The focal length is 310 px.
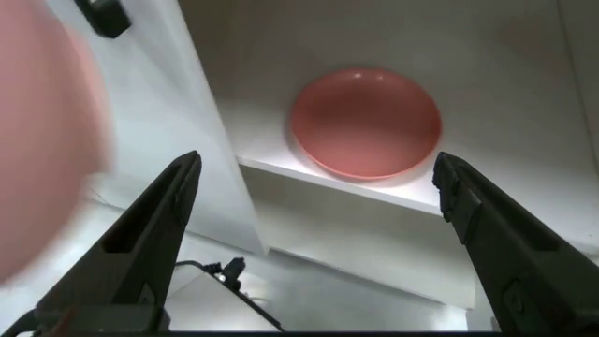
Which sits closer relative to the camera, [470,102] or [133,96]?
[133,96]

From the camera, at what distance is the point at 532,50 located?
1.274 feet

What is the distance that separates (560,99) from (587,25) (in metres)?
0.11

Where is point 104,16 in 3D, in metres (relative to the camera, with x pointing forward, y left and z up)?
(0.190, 0.121, 0.096)

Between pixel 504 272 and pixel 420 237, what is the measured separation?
507 mm

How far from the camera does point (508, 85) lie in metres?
0.36

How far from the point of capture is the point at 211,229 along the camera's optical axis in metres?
0.56

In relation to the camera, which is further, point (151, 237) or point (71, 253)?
point (71, 253)

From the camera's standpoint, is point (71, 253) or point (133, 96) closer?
point (133, 96)

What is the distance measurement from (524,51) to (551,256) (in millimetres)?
432

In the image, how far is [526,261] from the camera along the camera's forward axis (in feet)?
0.23

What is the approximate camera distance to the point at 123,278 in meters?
0.07

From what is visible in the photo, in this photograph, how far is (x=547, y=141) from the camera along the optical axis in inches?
12.41

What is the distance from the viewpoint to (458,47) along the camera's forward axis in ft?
1.32

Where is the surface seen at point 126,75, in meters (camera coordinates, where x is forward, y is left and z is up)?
(0.249, 0.139, 0.077)

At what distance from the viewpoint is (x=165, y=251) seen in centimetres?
9.0

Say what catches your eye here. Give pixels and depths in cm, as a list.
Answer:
- plate (364,122): 33.8 cm

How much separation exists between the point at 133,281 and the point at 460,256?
565 mm
